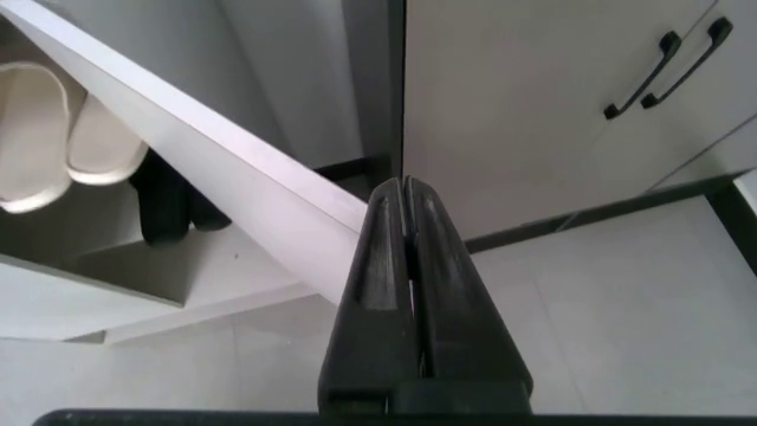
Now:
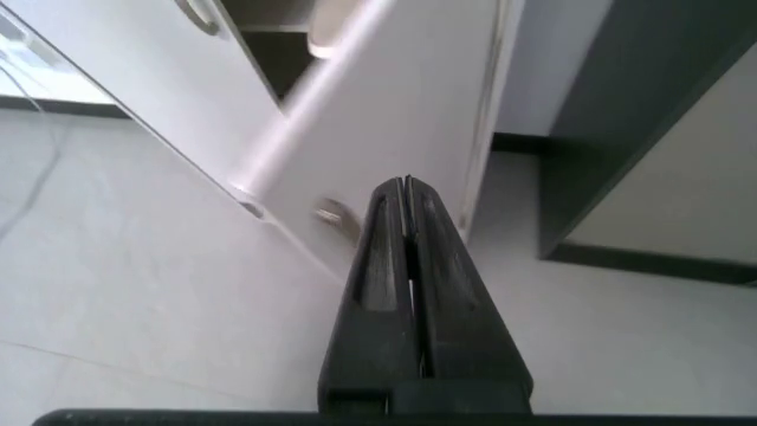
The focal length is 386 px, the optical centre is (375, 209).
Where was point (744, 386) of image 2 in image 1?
[583, 322]
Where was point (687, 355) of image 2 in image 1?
[538, 315]
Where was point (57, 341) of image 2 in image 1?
out of view
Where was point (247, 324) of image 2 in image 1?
out of view
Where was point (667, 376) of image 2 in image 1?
[529, 341]
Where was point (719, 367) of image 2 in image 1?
[563, 314]
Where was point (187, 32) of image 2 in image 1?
out of view
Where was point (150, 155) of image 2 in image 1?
out of view
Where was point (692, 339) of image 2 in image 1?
[537, 299]
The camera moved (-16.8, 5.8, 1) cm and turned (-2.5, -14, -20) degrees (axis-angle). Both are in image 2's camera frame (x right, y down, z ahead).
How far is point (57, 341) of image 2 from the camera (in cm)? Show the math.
Same point in image 1: out of view, so can't triangulate
Estimated depth ~ 101.8 cm
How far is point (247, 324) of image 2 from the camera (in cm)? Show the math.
Same point in image 1: out of view, so can't triangulate
Estimated depth ~ 95.0 cm
